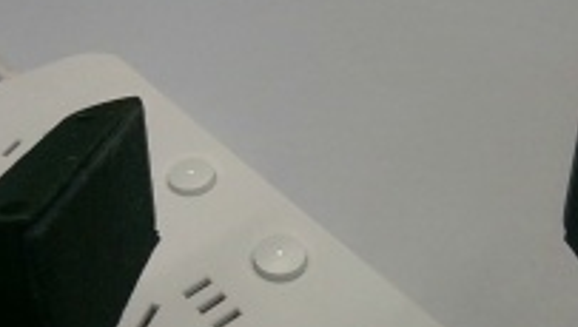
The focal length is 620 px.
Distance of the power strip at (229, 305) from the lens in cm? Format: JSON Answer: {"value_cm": 15.8}
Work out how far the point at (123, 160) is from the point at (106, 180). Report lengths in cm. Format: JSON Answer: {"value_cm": 0.7}
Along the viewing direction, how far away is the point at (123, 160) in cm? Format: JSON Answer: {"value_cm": 9.6}
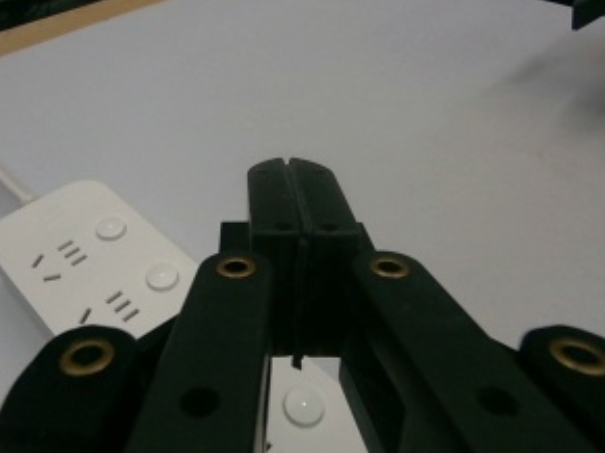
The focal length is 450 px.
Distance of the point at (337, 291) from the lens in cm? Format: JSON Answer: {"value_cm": 8.9}
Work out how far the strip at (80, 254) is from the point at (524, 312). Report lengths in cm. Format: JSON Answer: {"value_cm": 22.9}
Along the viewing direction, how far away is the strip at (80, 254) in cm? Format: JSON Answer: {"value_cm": 20.9}
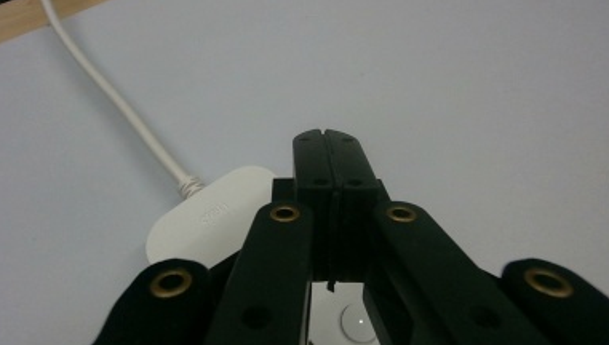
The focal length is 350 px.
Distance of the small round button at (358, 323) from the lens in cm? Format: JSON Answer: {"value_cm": 13.0}
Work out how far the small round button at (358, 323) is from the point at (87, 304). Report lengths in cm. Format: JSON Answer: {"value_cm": 13.1}
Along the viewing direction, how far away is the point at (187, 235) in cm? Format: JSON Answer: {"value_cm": 15.0}
